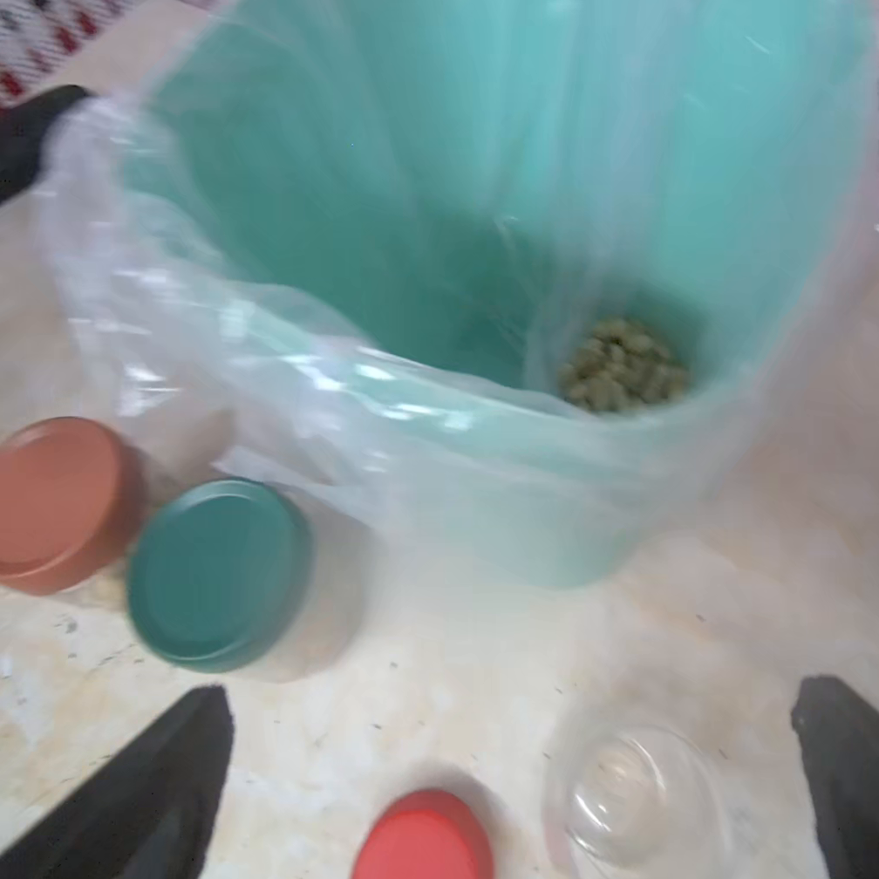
> Is the empty jar at [647, 820] within a radius of 40 centimetres around the gripper fingertips? Write 1 for yes and 0 for no.
1
